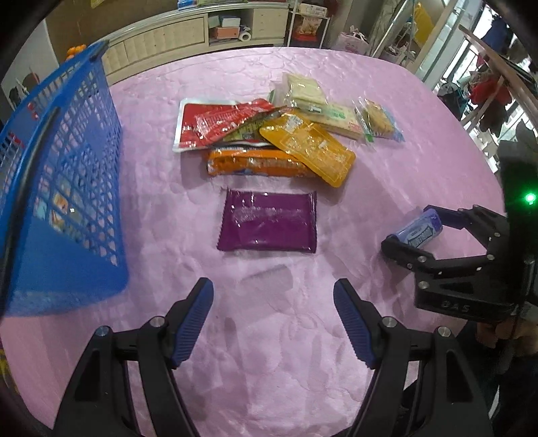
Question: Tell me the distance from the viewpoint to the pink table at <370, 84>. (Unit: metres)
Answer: 0.297 metres

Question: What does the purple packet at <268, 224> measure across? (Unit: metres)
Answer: 0.049 metres

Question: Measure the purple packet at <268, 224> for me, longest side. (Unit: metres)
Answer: 0.076 metres

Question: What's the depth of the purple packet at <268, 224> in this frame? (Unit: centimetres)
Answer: 16.3 centimetres

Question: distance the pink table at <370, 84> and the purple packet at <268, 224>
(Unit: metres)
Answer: 0.361 metres

